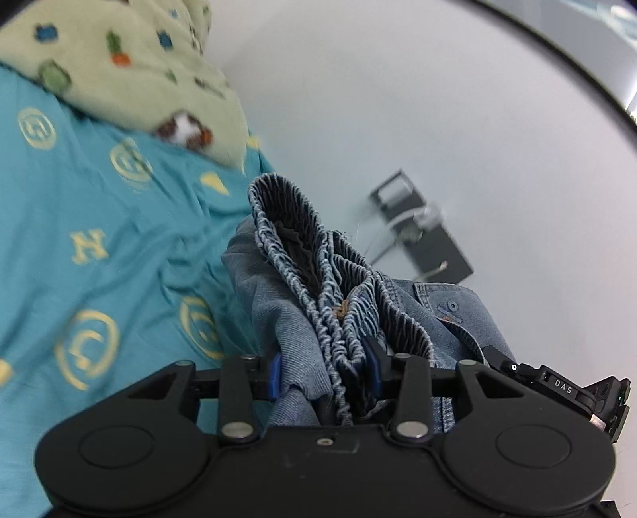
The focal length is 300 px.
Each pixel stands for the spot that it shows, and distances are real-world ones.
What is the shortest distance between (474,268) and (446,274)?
0.169 ft

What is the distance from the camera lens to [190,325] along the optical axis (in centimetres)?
25.7

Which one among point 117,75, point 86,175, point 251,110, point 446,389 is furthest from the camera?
point 251,110

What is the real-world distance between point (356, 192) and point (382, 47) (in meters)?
0.407

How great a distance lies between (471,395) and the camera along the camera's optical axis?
7.3 cm

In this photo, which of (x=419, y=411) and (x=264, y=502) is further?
(x=419, y=411)

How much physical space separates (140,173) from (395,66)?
23.15 inches

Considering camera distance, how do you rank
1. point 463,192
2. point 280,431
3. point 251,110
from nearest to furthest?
point 280,431, point 463,192, point 251,110

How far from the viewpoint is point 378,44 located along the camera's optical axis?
1.906 ft

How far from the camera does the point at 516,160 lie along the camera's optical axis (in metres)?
0.432

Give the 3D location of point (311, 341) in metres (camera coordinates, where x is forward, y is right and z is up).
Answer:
(0.129, -0.006, -0.030)

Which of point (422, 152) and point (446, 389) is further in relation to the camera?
point (422, 152)

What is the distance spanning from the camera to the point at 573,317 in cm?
37.1

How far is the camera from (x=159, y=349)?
21.7 centimetres

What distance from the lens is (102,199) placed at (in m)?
0.249

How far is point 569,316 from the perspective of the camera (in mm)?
376

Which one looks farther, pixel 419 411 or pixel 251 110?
pixel 251 110

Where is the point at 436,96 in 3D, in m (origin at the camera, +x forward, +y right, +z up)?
(0.510, 0.231, 0.371)

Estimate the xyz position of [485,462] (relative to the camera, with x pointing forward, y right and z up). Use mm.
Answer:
(45, 32, -38)

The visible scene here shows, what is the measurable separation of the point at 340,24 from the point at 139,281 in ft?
2.851

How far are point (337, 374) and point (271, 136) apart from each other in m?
0.750

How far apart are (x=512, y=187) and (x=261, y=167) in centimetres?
57.6

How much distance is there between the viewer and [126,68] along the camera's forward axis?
296 millimetres
